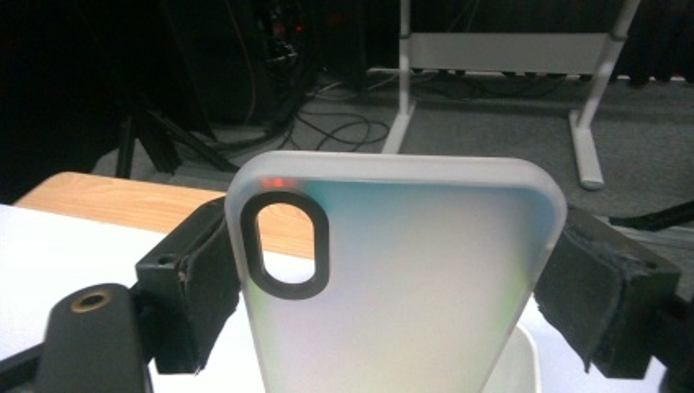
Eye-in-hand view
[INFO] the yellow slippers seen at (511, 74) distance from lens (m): No yellow slippers in this image.
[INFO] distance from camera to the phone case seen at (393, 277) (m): 0.08
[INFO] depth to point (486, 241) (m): 0.07
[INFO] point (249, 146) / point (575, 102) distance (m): 1.55
